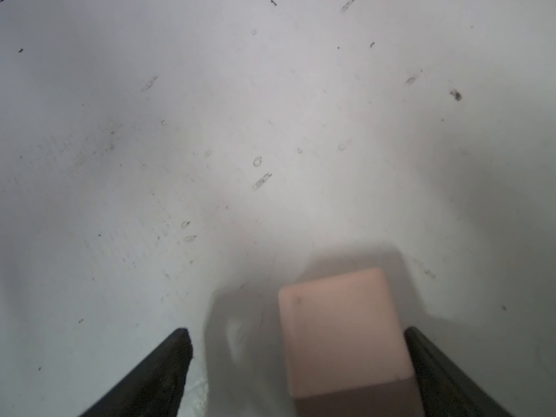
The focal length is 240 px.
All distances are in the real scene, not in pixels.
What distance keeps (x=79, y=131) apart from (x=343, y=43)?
16.7 cm

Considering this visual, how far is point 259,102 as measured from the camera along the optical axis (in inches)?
5.26

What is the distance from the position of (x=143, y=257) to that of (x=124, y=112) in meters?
0.086

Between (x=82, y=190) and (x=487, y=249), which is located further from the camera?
(x=82, y=190)

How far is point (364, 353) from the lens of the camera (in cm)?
7.5

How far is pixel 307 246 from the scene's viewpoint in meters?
0.111

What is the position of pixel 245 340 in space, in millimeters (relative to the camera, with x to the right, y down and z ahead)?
(-14, 56, 108)

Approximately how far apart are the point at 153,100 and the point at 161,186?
5.4 cm

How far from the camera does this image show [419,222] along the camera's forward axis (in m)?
0.103

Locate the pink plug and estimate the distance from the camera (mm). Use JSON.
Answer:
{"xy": [342, 326], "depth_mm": 80}

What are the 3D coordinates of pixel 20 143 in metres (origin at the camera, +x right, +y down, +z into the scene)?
(-0.160, -0.038, 0.159)

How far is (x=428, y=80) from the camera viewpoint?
0.119 m

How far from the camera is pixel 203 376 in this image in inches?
4.26

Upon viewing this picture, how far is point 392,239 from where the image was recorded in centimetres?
10.4

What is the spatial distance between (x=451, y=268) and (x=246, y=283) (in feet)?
0.301

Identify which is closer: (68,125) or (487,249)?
(487,249)

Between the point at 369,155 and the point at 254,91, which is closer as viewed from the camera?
the point at 369,155

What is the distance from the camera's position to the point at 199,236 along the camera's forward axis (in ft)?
0.399
